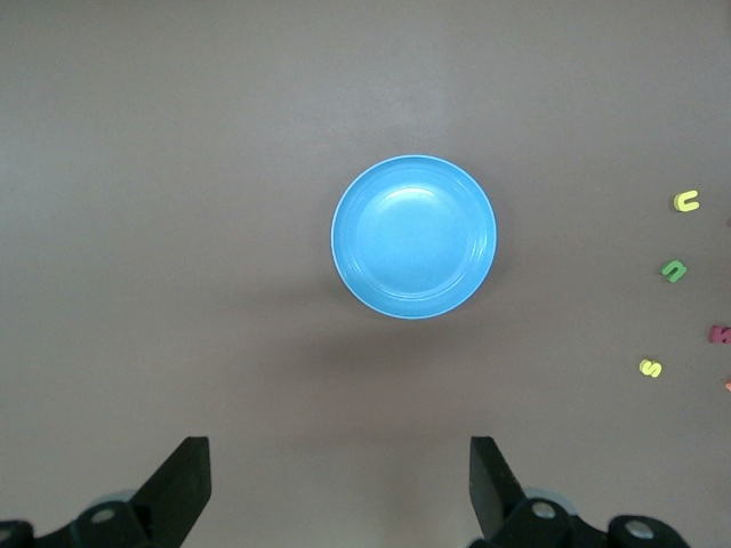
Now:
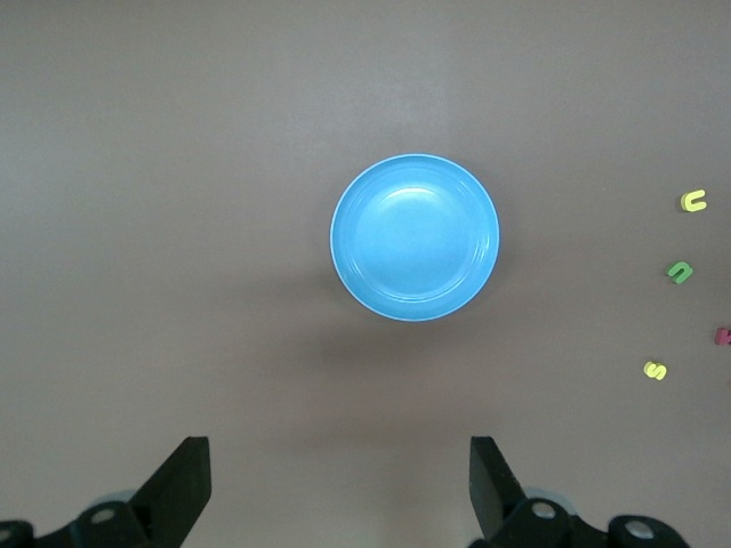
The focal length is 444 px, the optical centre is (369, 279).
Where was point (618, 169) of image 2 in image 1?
[612, 170]
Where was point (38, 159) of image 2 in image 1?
[46, 159]
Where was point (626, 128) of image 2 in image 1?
[620, 130]
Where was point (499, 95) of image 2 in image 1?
[496, 98]
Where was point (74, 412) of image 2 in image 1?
[79, 409]
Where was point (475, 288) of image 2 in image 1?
[473, 286]
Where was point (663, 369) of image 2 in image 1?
[658, 366]
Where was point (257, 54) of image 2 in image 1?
[260, 57]
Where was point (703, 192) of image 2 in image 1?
[695, 192]
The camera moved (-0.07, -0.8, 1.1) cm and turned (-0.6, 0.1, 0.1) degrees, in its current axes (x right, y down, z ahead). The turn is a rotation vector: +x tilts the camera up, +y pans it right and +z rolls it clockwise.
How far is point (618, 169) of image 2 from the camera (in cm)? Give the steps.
In image 1: (612, 170)
Lens distortion: small
Without the rotation = (612, 170) rotated by (0.6, -0.1, -0.1) degrees = (611, 165)
Shift in x = 611 − 618 = -7 px, too small to triangulate
Depth ≈ 52.0 cm
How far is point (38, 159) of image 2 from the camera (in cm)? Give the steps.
In image 1: (46, 159)
Lens distortion: small
Without the rotation = (46, 159) rotated by (0.6, -0.1, -0.1) degrees = (44, 154)
Shift in x = 44 − 38 = 6 px, too small to triangulate
Depth ≈ 52.7 cm
